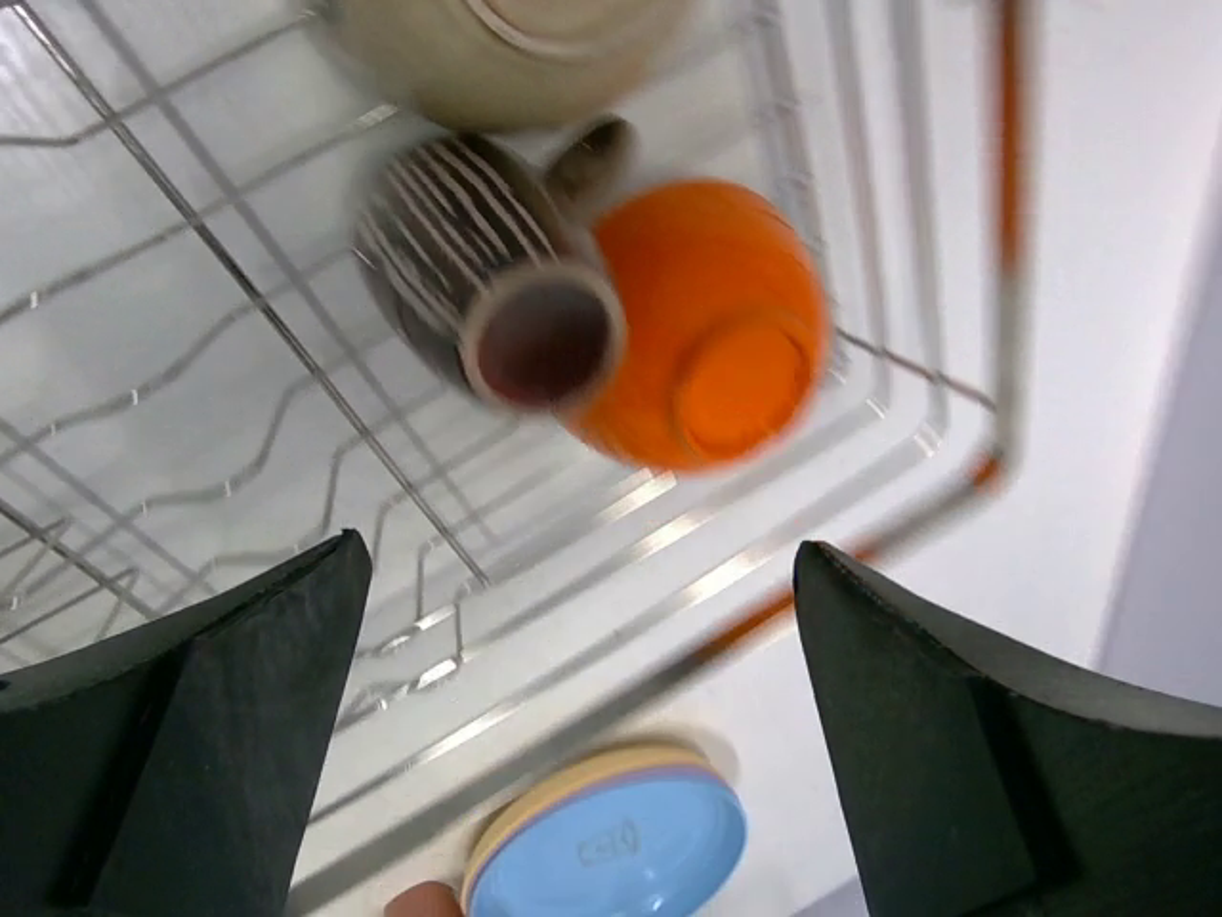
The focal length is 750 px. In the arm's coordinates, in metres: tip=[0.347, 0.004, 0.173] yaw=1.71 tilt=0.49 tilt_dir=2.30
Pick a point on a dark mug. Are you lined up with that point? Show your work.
Dark mug: pixel (478, 253)
Going straight down, the gripper lands at: (502, 422)
Error right in the image ≈ 0.000 m
Error up in the image ≈ 0.039 m
Image right, in the arm's axes = (cos(yaw), sin(yaw)) = (cos(1.71), sin(1.71)) = (-0.139, 0.990)
Image up, in the arm's axes = (-sin(yaw), cos(yaw)) = (-0.990, -0.139)
Move = error right × image right + error up × image up = 0.000 × (-0.139, 0.990) + 0.039 × (-0.990, -0.139) = (-0.039, -0.005) m
Target = tip + move = (0.347, 0.004) + (-0.039, -0.005) = (0.308, -0.001) m
Distance to move = √((-0.039)² + (-0.005)²) = 0.039 m
Lined up (within 0.02 m)? 0.039 ≥ 0.02, so no
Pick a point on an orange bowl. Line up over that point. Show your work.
Orange bowl: pixel (715, 277)
Going straight down, the gripper lands at: (502, 422)
Error right in the image ≈ 0.083 m
Error up in the image ≈ 0.011 m
Image right, in the arm's axes = (cos(yaw), sin(yaw)) = (cos(1.71), sin(1.71)) = (-0.139, 0.990)
Image up, in the arm's axes = (-sin(yaw), cos(yaw)) = (-0.990, -0.139)
Move = error right × image right + error up × image up = 0.083 × (-0.139, 0.990) + 0.011 × (-0.990, -0.139) = (-0.022, 0.081) m
Target = tip + move = (0.347, 0.004) + (-0.022, 0.081) = (0.325, 0.085) m
Distance to move = √((-0.022)² + 0.081²) = 0.084 m
Already lined up (within 0.02 m)? 0.084 ≥ 0.02, so no
